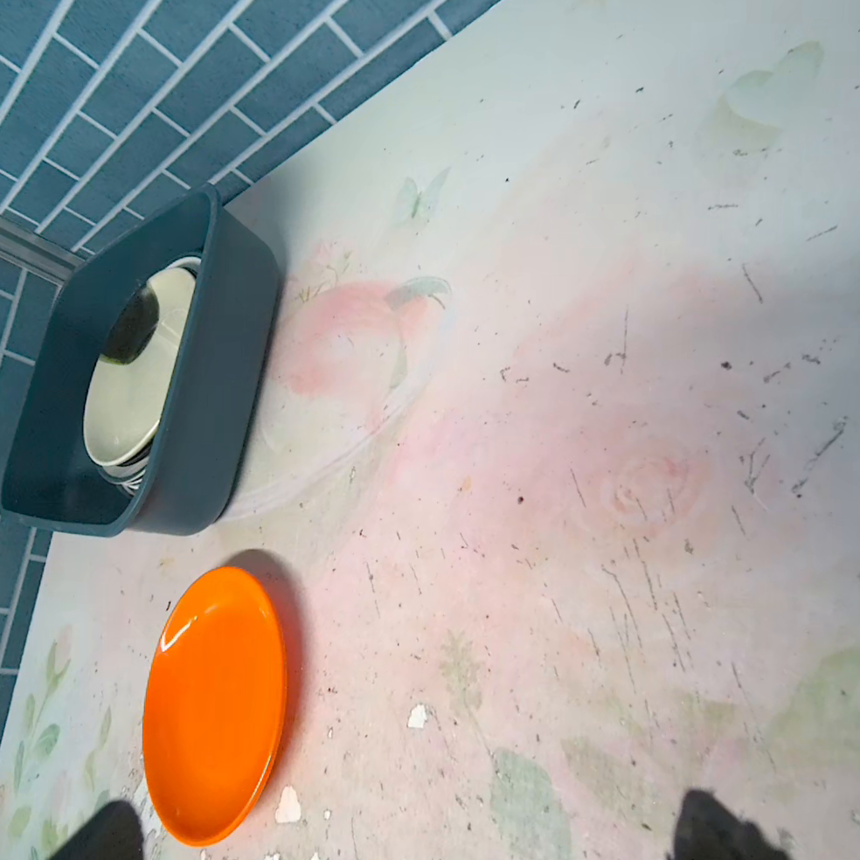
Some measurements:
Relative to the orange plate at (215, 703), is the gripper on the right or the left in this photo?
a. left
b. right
b. right
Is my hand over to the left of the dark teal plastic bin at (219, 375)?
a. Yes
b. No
b. No
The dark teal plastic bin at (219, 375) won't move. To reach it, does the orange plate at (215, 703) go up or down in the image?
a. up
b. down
a. up
